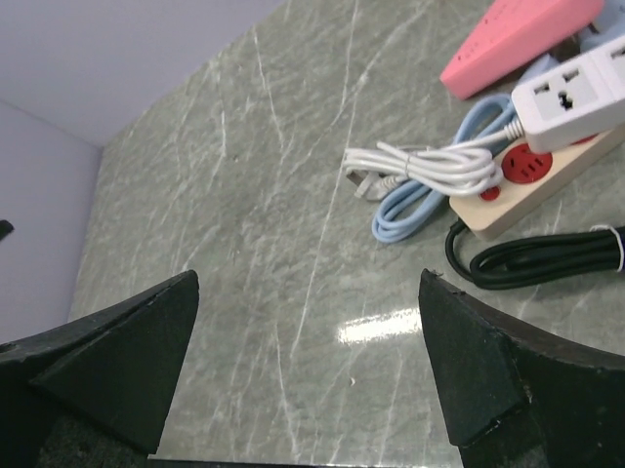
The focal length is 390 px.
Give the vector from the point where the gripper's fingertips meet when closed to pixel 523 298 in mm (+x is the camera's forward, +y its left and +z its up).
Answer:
(157, -169, -35)

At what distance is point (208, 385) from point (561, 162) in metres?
0.458

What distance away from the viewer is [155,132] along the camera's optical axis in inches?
31.95

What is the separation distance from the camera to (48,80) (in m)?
0.804

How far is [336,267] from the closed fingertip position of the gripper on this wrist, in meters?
0.278

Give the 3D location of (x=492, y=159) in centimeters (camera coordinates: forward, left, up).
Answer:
(32.8, -14.8, 6.3)

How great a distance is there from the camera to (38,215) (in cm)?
85.0

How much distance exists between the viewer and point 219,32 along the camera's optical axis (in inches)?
28.39

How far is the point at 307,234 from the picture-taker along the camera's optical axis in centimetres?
46.7

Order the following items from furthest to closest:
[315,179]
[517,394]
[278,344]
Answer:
[315,179], [278,344], [517,394]

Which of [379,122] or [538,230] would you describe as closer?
[538,230]

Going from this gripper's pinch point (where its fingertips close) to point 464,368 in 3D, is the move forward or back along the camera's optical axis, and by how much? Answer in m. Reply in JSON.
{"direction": "back", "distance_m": 0.051}

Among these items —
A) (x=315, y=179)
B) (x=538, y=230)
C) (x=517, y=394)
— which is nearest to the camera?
(x=517, y=394)

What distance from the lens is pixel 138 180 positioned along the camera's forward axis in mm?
792

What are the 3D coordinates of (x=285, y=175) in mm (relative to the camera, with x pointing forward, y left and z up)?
(521, 47, 76)

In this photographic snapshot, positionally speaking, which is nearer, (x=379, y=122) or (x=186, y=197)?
(x=379, y=122)

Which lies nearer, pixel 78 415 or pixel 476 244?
pixel 78 415

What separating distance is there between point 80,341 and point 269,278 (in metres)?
0.403

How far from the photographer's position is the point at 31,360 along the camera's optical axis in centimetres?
6.7

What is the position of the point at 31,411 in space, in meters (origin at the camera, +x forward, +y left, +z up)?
(0.066, 0.050, -0.031)

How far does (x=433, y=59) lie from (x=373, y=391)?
362mm

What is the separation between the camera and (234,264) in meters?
0.528

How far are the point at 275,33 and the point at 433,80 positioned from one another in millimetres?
345

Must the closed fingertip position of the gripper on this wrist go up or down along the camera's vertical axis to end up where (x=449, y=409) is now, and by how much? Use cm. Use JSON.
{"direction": "down", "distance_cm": 3.3}

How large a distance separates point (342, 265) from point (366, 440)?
171mm

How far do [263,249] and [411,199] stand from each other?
0.696 feet

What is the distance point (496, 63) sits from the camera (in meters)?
0.338
